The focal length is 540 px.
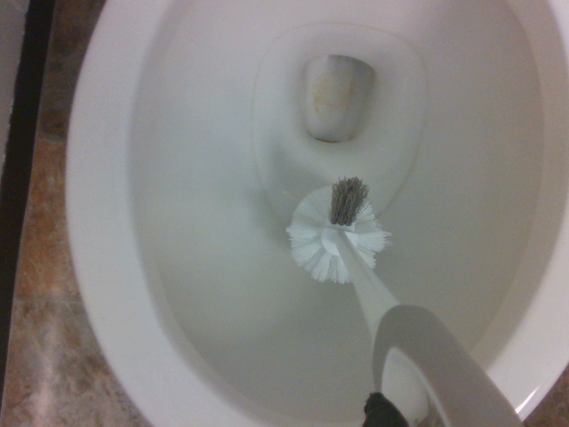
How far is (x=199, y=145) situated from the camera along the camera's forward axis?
44.8 centimetres

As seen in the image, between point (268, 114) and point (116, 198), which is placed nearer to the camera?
point (116, 198)

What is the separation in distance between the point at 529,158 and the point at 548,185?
0.031m

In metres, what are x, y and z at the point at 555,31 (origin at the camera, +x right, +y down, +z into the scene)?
(0.173, -0.113, 0.350)

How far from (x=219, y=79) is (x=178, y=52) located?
0.072 metres

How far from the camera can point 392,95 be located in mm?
549

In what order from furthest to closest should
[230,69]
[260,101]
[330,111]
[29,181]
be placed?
1. [29,181]
2. [330,111]
3. [260,101]
4. [230,69]

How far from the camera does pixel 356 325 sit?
0.441m

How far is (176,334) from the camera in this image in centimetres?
34.4

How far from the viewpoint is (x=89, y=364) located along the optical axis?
0.698 m

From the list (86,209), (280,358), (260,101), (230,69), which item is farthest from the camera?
(260,101)

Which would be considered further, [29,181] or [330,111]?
[29,181]

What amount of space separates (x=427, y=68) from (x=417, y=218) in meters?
0.141

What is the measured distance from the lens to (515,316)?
0.341 m

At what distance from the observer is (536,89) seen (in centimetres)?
37.2

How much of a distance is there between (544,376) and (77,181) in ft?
1.006

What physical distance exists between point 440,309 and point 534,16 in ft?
0.705

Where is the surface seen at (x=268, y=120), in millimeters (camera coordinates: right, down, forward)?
(-16, -85, 525)

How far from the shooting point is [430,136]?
0.496m

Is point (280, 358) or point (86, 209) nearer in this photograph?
point (86, 209)

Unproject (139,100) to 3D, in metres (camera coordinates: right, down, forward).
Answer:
(-0.094, -0.068, 0.347)

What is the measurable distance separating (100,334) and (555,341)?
273 millimetres

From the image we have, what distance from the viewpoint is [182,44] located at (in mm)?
394
